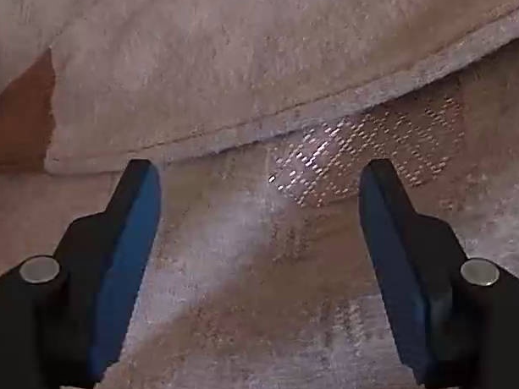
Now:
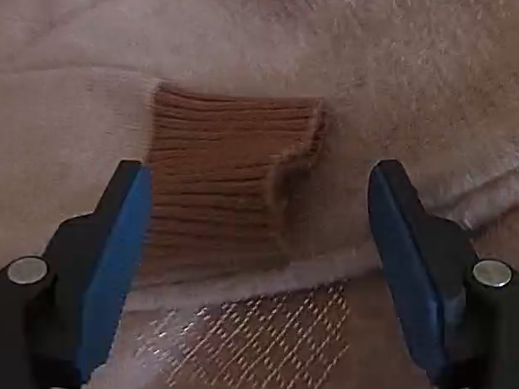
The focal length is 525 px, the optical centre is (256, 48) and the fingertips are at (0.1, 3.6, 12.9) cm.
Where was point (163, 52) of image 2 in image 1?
out of view
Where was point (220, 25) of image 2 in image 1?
out of view
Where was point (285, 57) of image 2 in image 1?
out of view
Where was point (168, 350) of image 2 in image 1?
[301, 171]
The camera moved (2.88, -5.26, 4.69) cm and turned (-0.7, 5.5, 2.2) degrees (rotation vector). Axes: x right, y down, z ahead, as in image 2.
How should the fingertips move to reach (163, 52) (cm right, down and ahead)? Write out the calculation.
In image 1: out of view, so can't triangulate
Estimated depth ~ 19.1 cm
Right of the camera = (x - centre x) * depth / focal length = (163 - 256) * 19.1 / 525 = -3.4 cm
Down from the camera = (y - centre y) * depth / focal length = (52 - 48) * 19.1 / 525 = 0.1 cm
Offset = (right, down, depth) - fingertips = (-3.4, 0.1, 19.1) - (0.1, 3.6, 12.9) = (-3.5, -3.5, 6.2) cm
Between the fingers? no
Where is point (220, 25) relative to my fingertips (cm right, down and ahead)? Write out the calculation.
In image 1: out of view, so can't triangulate
Estimated depth ~ 18.3 cm
Right of the camera = (x - centre x) * depth / focal length = (220 - 256) * 18.3 / 525 = -1.3 cm
Down from the camera = (y - centre y) * depth / focal length = (25 - 48) * 18.3 / 525 = -0.8 cm
Offset = (right, down, depth) - fingertips = (-1.3, -0.8, 18.3) - (0.1, 3.6, 12.9) = (-1.4, -4.4, 5.4) cm
Between the fingers? no
